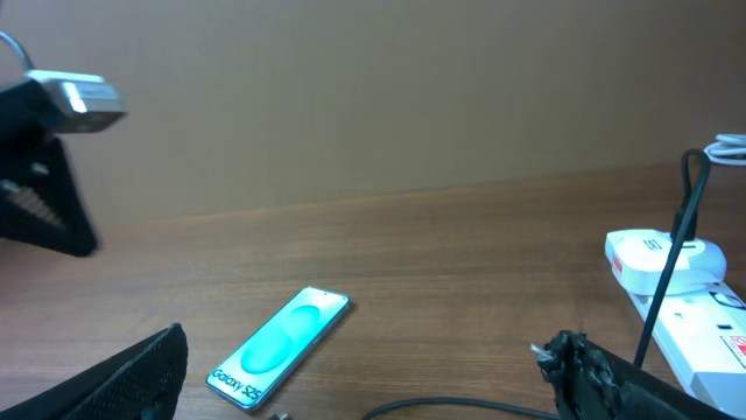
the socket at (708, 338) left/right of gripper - right
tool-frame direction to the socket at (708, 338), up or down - down
